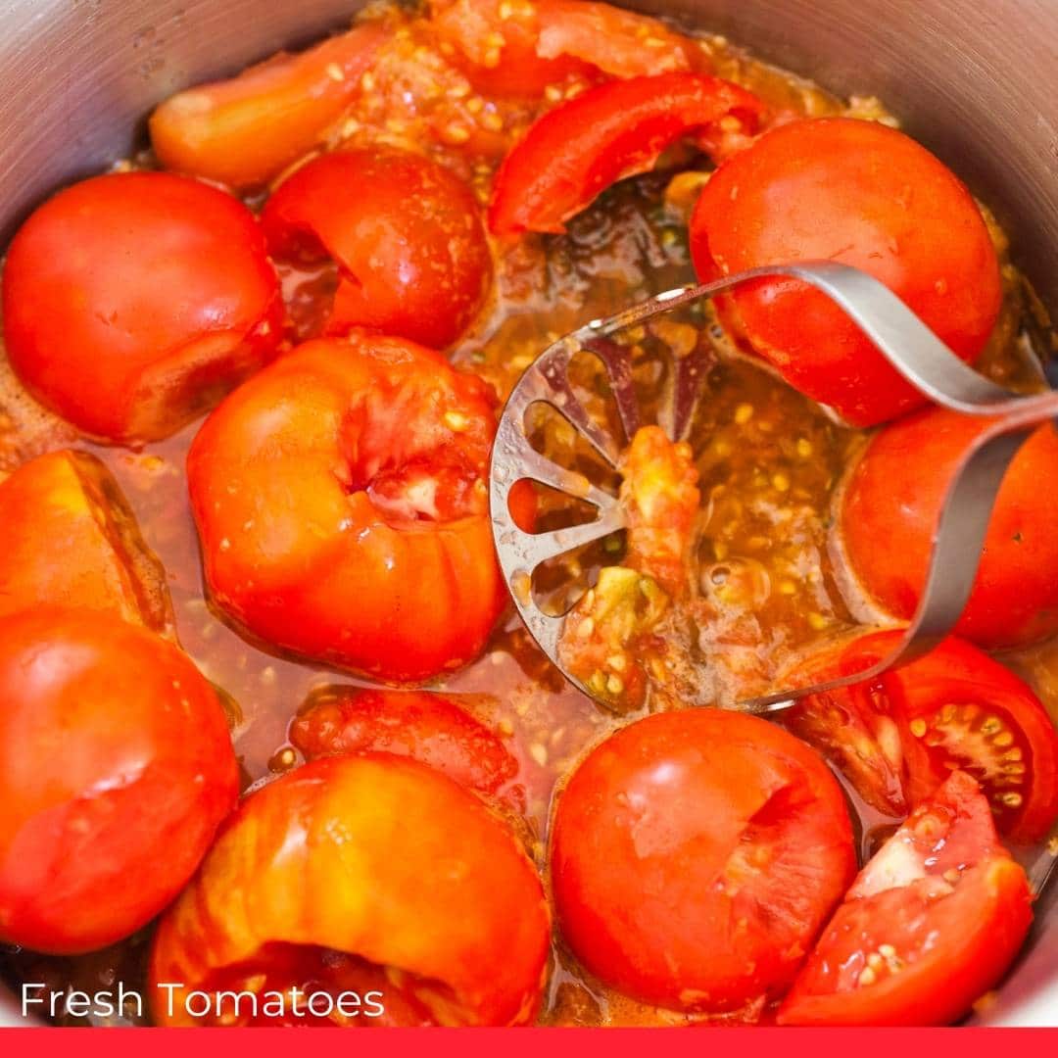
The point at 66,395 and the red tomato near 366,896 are 13.5 cm apart.
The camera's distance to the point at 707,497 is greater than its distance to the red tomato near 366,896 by 8.0 cm.
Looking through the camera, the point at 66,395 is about 41.2 cm away.
